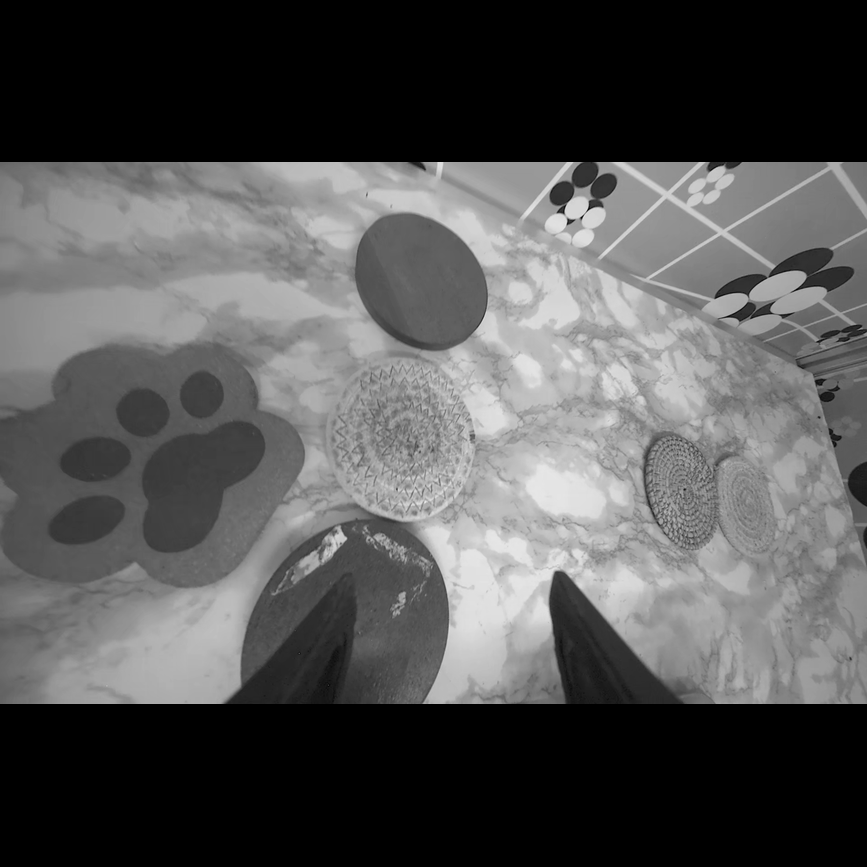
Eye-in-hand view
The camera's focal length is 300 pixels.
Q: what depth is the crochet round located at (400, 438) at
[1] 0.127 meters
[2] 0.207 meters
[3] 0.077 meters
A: [2]
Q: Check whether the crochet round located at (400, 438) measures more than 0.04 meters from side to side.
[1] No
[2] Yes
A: [2]
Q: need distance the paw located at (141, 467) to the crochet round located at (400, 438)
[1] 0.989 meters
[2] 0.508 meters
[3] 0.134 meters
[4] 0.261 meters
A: [3]
